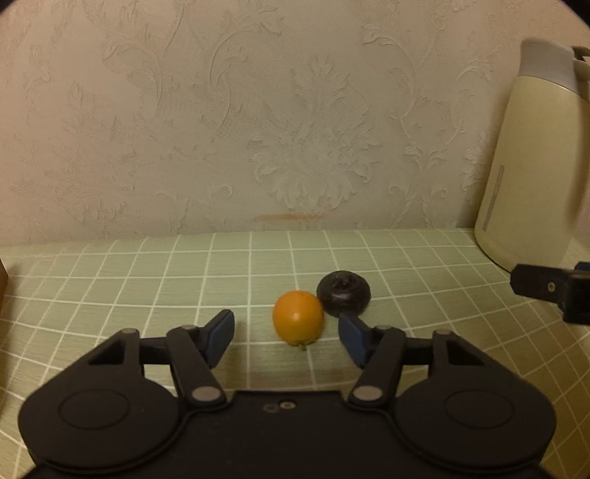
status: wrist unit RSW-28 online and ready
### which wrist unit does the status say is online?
it's RSW-28

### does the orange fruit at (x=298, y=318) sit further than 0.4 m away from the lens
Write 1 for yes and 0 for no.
0

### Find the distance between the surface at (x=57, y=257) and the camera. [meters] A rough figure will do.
~0.23 m

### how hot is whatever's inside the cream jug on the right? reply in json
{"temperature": null, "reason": "can't tell from a photo, the contents aren't visible and heat doesn't show"}

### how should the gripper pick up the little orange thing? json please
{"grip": "close slowly around its sides with light force", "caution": "it's round and could roll or get squashed, and the dark item is right beside it so avoid bumping that"}

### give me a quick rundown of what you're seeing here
there's a small round orange fruit next to a dark, roundish fruit-like item on a pale green surface with a white grid pattern. a cream jug with a grey top stands at the right, in front of a wall with a raised floral pattern. the black gripper is at the bottom of the view.

